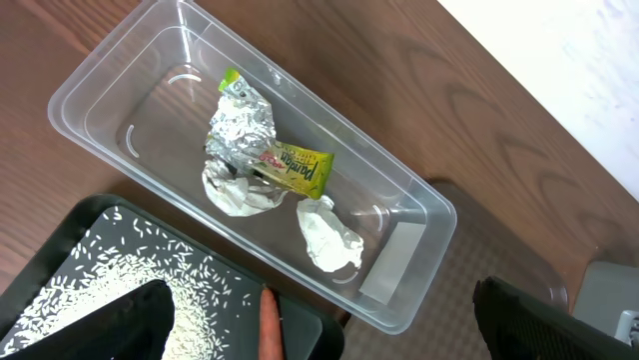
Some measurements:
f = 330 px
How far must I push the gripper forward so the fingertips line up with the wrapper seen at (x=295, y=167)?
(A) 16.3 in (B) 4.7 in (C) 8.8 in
(C)
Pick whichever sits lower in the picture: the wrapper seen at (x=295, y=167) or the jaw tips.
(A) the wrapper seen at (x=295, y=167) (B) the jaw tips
(B)
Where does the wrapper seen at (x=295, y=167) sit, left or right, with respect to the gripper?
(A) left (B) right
(A)
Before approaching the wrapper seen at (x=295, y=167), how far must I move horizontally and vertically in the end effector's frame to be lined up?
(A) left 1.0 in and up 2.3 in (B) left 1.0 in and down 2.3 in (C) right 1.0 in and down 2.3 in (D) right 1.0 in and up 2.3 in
(B)
